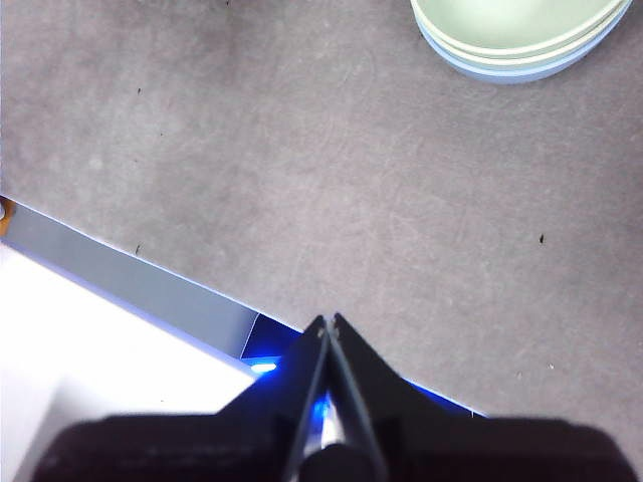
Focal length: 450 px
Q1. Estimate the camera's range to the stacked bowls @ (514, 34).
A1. 33.5 cm

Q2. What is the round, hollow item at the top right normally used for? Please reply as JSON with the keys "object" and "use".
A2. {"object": "bowl", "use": "holding or serving food"}

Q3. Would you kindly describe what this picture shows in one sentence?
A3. A black gripper is seen from above over a mottled grey-brown surface, with a stack of pale green and blue bowls at the top right and a bright white object with blue light beside it at the lower left.

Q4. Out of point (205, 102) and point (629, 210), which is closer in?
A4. Point (629, 210)

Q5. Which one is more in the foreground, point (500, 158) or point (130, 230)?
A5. Point (500, 158)

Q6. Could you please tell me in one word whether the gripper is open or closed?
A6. Closed

